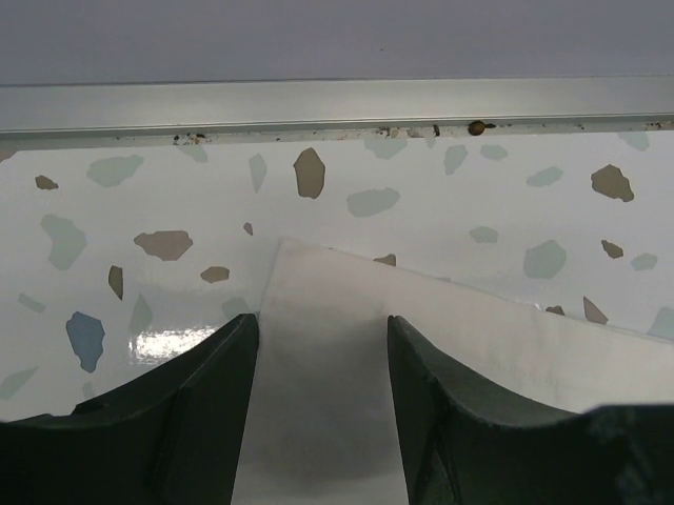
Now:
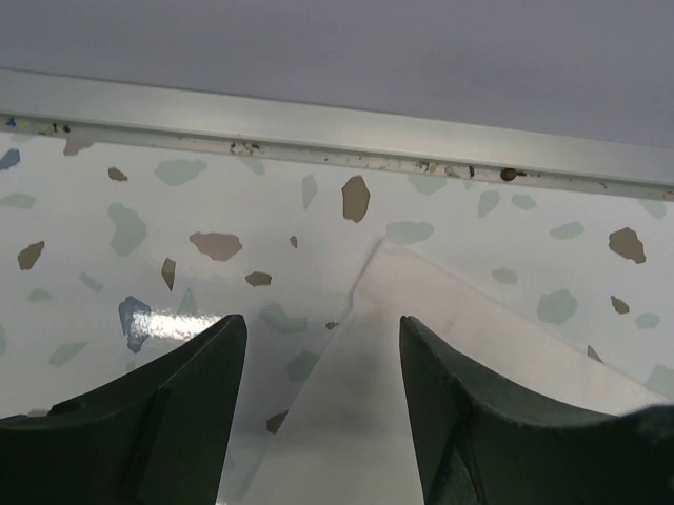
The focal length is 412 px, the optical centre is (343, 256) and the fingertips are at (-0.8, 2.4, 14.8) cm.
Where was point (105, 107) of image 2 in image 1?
[24, 115]
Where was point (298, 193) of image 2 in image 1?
[247, 175]
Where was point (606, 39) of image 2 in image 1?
out of view
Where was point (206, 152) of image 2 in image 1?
[143, 146]
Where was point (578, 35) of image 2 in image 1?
out of view
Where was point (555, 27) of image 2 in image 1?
out of view
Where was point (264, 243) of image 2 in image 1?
[217, 235]
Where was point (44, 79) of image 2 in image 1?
out of view
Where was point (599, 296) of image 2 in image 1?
[589, 242]
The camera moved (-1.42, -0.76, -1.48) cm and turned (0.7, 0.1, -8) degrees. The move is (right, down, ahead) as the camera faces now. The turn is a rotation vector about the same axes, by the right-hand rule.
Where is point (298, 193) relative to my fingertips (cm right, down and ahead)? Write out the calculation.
Same point in image 1: (247, 175)
Lens distortion: small
With the camera's turn undone = (247, 175) rotated by (-0.7, -0.1, 8) degrees = (258, 168)
Parallax in x = 258 - 298 = -40 px
Pixels from centre = 258 - 343 = -85 px
Depth = (focal length * move right - pixels from centre * move ahead) / parallax = (412 * (-1.42) - (-85) * (-1.48)) / (-40) = (-585.04 - 125.8) / (-40) = -710.84 / (-40) = 17.8 cm
Right of the camera = (x - centre x) * depth / focal length = (298 - 343) * 17.8 / 412 = -1.9 cm
Down from the camera = (y - centre y) * depth / focal length = (193 - 256) * 17.8 / 412 = -2.7 cm
Offset = (right, down, depth) - fingertips = (-1.9, -2.7, 17.8) - (-0.8, 2.4, 14.8) = (-1.1, -5.1, 3.0) cm
Is that point where the fingertips would close? no
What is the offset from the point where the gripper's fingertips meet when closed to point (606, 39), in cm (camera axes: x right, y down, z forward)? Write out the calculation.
Same point in image 1: out of view, so can't triangulate
Depth ~ 19.4 cm
Right of the camera ~ 12.5 cm
Down from the camera ~ -10.4 cm
Offset = (right, down, depth) - fingertips = (12.5, -10.4, 19.4) - (-0.8, 2.4, 14.8) = (13.3, -12.8, 4.6) cm
Is that point where the fingertips would close? no
